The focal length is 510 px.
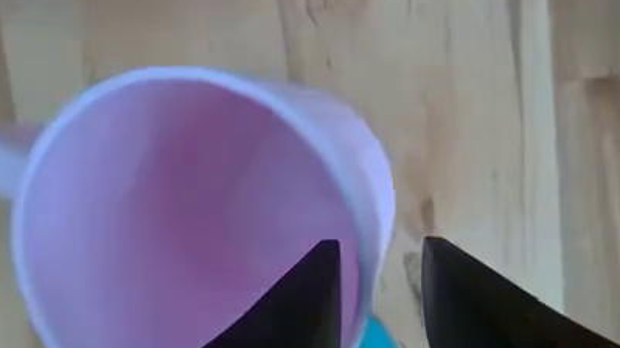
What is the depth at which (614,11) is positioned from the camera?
0.537 feet

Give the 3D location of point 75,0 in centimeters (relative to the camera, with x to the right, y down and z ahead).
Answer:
(-9.7, -7.2, 21.2)

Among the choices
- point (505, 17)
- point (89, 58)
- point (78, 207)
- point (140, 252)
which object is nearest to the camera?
point (78, 207)

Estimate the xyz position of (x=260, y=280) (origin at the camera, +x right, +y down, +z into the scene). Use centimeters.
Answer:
(-1.8, 3.9, 18.4)

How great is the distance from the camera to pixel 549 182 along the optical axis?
0.578 ft

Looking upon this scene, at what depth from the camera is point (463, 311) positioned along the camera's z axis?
0.075 m

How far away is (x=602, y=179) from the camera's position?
0.563 feet

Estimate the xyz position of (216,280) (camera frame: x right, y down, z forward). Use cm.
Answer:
(-3.2, 3.6, 17.3)

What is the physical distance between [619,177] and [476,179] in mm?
48

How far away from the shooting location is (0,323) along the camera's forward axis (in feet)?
0.805

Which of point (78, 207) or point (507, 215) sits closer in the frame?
point (78, 207)

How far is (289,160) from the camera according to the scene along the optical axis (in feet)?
0.603

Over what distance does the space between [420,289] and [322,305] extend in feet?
0.421

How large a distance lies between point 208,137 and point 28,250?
0.209ft

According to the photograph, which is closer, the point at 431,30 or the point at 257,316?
the point at 257,316

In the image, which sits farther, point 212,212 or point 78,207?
point 212,212

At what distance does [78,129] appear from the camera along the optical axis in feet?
0.385

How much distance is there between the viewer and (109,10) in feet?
0.686

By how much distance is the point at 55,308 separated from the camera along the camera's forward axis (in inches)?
4.88

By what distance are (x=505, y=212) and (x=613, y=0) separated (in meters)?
0.080

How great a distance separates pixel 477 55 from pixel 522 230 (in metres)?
0.066

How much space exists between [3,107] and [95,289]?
0.137 metres

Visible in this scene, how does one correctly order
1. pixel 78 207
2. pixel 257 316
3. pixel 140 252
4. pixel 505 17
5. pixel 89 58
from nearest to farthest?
pixel 257 316, pixel 78 207, pixel 140 252, pixel 505 17, pixel 89 58
